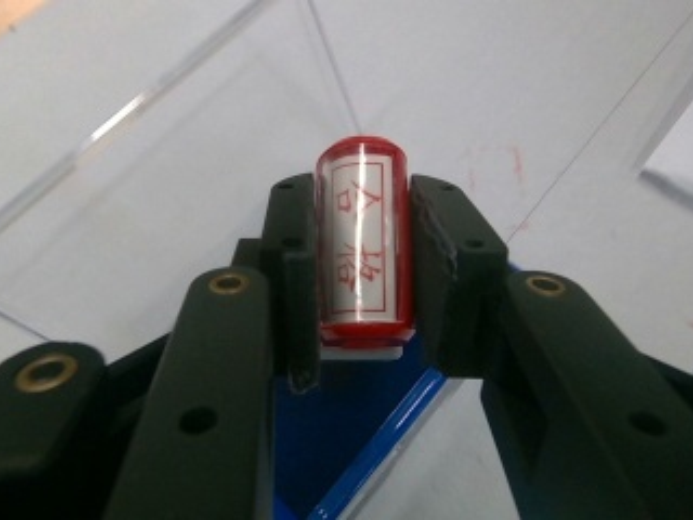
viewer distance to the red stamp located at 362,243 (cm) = 10
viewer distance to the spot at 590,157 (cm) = 23
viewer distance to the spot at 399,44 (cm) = 25
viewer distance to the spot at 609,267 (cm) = 21
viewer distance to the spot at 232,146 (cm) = 23
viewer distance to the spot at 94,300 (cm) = 21
